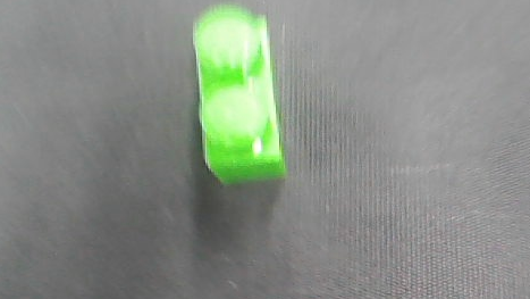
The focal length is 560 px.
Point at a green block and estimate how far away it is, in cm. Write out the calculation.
Pixel: (238, 115)
Edge pixels: (200, 98), (274, 88)
Apparent size = sqrt((274 - 200)^2 + (98 - 88)^2) = 75 px
Physical size ≈ 3.2 cm
Depth = focal length * physical size / apparent size = 560 * 3.2 / 75 = 23.9 cm
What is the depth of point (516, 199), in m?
0.276
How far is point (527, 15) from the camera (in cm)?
28.8
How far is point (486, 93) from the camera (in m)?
0.284
